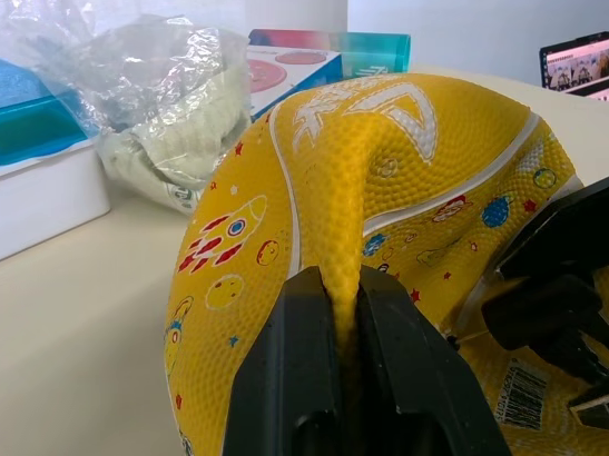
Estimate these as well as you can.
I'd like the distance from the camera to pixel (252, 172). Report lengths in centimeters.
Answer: 14.4 cm.
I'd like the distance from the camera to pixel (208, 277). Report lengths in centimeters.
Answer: 13.7 cm.
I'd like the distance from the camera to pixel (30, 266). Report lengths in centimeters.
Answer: 29.4 cm.
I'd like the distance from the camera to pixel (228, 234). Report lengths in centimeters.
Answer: 14.3 cm.
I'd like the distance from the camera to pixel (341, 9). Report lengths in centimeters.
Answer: 81.8 cm.
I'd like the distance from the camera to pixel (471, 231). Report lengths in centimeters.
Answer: 15.6 cm.
